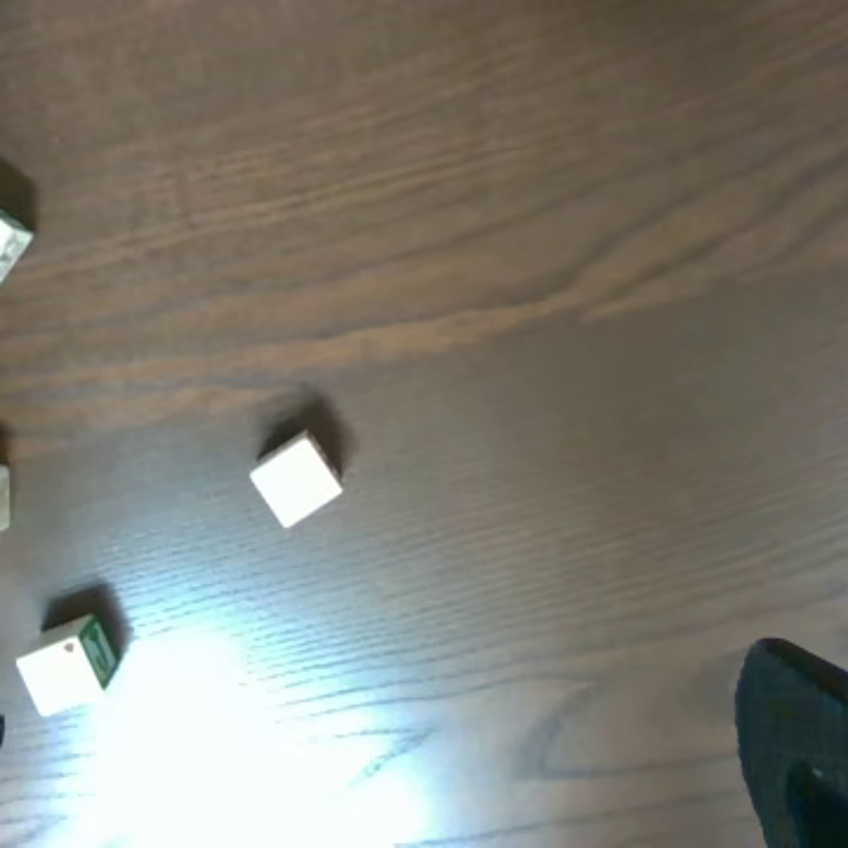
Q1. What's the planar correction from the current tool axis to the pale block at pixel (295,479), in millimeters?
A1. 27 to the left; 92 down

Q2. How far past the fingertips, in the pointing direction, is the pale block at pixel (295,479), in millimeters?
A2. 224

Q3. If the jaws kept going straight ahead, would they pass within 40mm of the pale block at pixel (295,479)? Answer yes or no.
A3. No.

